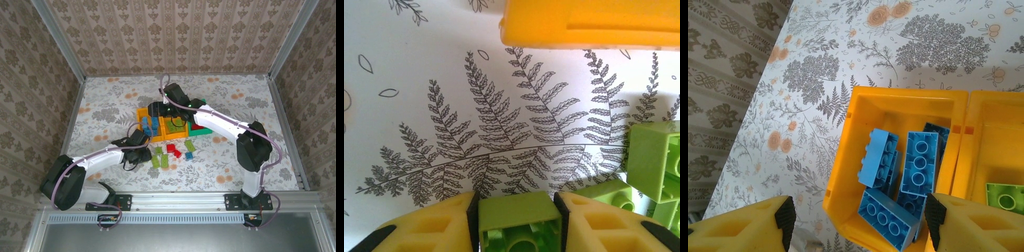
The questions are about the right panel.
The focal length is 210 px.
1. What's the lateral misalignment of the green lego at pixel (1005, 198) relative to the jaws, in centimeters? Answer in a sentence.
The side offset from the fingertips to the green lego at pixel (1005, 198) works out to 13.5 cm to the right.
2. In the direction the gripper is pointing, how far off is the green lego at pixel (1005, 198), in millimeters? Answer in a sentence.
Looking down the gripper's axis, the fingertips are behind the green lego at pixel (1005, 198) by 70 mm.
